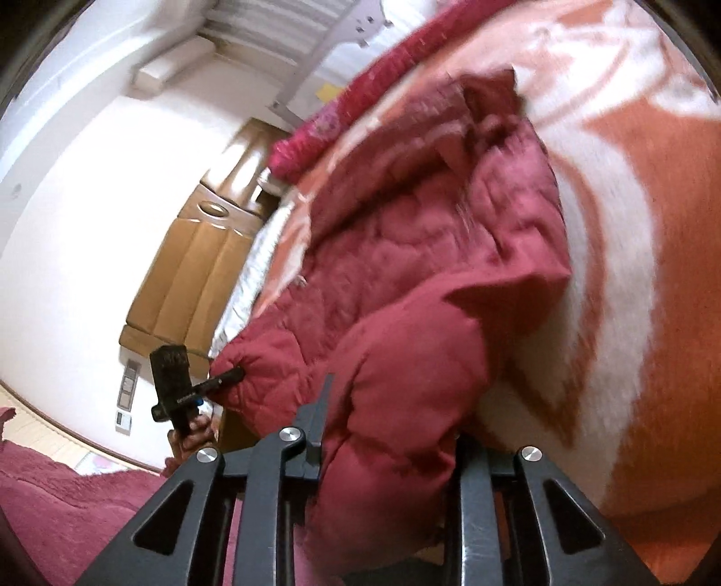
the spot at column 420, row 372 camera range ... 0.079 meters
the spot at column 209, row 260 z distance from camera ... 1.284 meters
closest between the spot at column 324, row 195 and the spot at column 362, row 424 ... the spot at column 362, row 424
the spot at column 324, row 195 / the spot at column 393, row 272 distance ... 0.297 meters
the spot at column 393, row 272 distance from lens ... 0.250 meters
